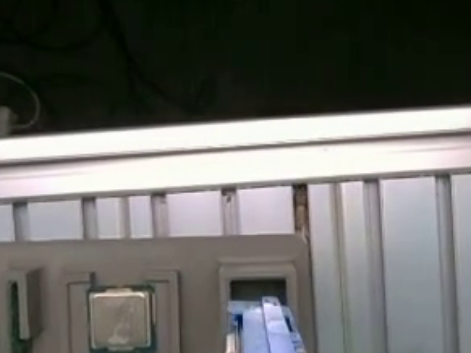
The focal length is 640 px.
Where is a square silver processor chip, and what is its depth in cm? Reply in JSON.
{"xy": [118, 310], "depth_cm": 34.4}
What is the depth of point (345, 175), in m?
0.36
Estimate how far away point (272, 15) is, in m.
1.19
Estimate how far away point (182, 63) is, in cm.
119.5
